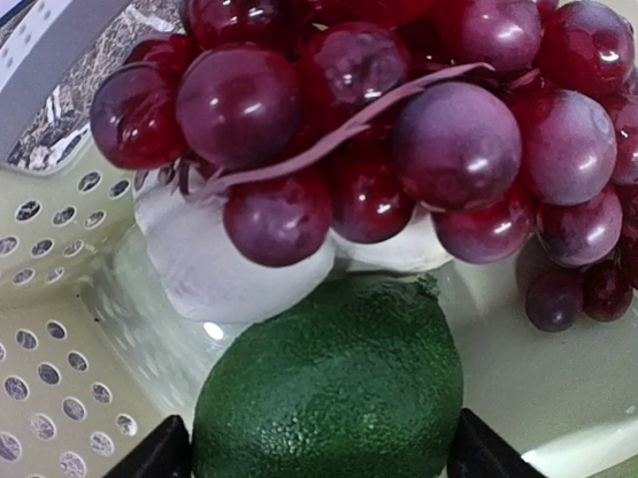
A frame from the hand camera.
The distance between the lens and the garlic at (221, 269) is nine centimetres.
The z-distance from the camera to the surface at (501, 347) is thirteen centimetres.
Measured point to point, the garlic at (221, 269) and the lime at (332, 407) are four centimetres apart.
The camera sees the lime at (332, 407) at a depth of seven centimetres.
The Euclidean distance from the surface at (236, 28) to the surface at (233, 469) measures eight centimetres.
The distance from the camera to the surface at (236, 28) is six centimetres.
